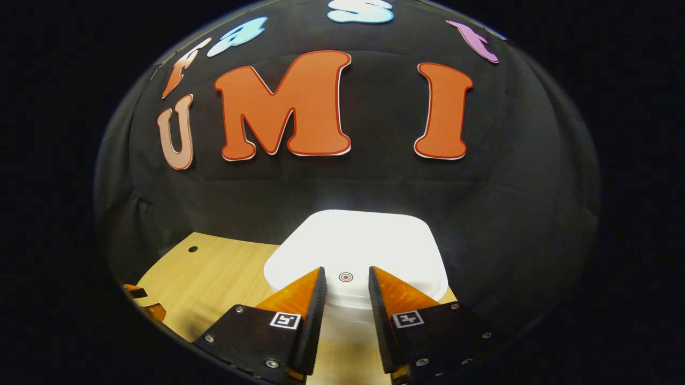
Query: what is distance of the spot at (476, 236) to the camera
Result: 48.1 centimeters
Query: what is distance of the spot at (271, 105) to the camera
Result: 31.5 centimeters
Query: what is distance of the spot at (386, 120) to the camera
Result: 34.4 centimeters
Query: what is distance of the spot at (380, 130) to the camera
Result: 35.7 centimeters
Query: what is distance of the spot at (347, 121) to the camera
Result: 34.7 centimeters
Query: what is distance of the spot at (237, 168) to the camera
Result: 40.9 centimeters
